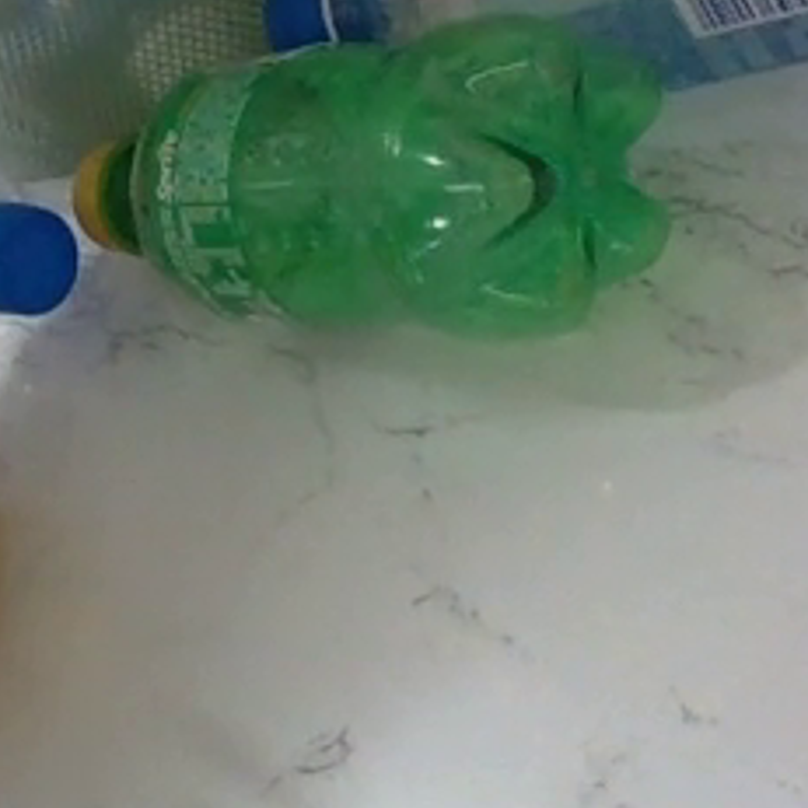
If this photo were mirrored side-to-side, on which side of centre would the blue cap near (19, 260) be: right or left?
Right

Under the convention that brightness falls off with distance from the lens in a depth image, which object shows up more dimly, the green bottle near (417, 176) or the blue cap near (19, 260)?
The blue cap

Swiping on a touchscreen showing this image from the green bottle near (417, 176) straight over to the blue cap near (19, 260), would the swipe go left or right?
Left

